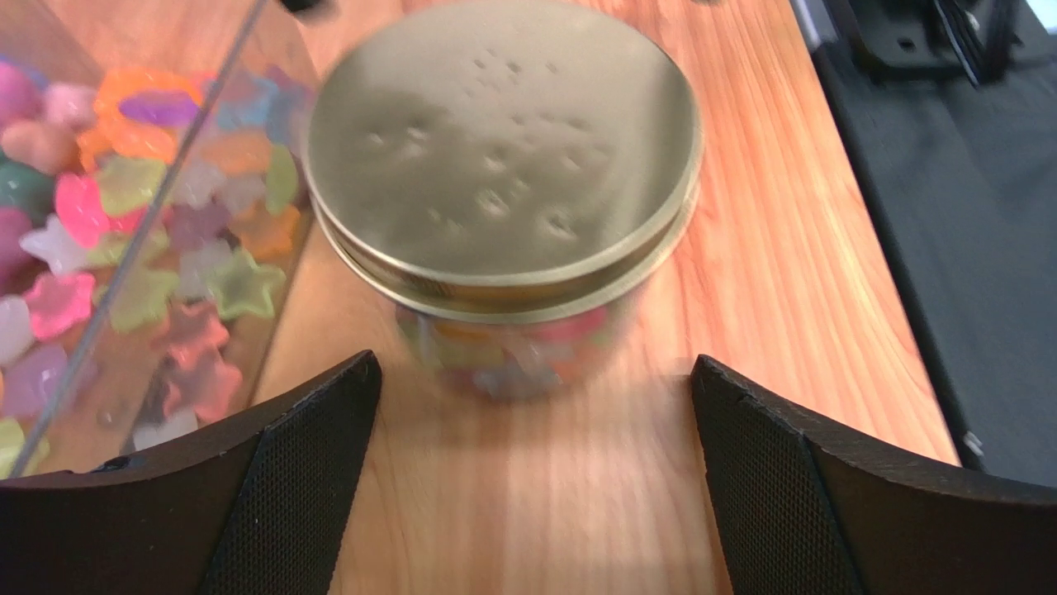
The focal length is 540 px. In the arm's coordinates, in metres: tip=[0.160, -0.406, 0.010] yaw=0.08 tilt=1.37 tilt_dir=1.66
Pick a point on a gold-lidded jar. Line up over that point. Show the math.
Gold-lidded jar: pixel (504, 151)
Where the gripper would land: (533, 370)
Error right in the image ≈ -0.003 m
Error up in the image ≈ 0.021 m
Image right, in the arm's axes = (cos(yaw), sin(yaw)) = (cos(0.08), sin(0.08)) = (0.997, 0.080)
Image up, in the arm's axes = (-sin(yaw), cos(yaw)) = (-0.080, 0.997)
Move = error right · image right + error up · image up = -0.003 · (0.997, 0.080) + 0.021 · (-0.080, 0.997) = (-0.005, 0.021) m
New position = tip + move = (0.160, -0.406) + (-0.005, 0.021) = (0.155, -0.385) m
Length of the move = √((-0.005)² + 0.021²) = 0.022 m
Lined up already (within 0.02 m)? 0.022 ≥ 0.02, so no
